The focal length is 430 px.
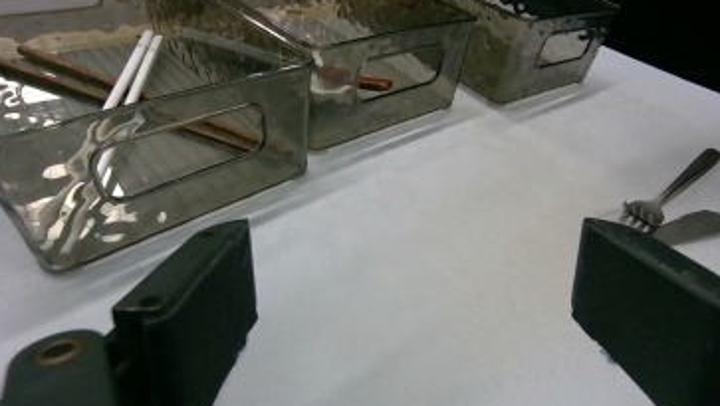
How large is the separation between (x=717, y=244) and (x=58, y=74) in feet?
1.623

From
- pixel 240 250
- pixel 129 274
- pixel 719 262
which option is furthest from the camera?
pixel 719 262

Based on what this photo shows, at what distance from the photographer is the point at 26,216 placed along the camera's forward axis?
0.184 m

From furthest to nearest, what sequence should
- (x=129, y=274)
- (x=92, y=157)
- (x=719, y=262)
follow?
(x=719, y=262)
(x=129, y=274)
(x=92, y=157)

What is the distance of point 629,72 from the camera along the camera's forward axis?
19.34 inches

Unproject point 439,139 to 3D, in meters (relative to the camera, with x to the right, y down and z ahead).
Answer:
(0.062, -0.050, 0.336)

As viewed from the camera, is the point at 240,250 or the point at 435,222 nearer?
the point at 240,250

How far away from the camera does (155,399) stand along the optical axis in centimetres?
6.4

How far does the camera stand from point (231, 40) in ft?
1.004

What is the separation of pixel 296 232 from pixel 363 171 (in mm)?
74

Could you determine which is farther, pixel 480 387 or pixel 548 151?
pixel 548 151

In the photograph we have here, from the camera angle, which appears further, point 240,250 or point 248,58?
point 248,58

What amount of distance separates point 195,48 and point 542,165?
28.8cm

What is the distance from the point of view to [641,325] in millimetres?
76

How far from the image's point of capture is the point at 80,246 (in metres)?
0.205

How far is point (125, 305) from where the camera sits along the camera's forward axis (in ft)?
0.207

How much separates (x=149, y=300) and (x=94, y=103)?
1.021 feet

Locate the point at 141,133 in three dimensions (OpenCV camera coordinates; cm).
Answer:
(-9.6, -3.0, 19.4)

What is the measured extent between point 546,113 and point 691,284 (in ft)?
1.166

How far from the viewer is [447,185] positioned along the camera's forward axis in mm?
292

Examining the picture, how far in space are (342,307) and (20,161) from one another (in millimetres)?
144

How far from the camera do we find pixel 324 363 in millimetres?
188

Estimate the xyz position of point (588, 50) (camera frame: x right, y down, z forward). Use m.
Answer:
(0.224, -0.150, 0.412)
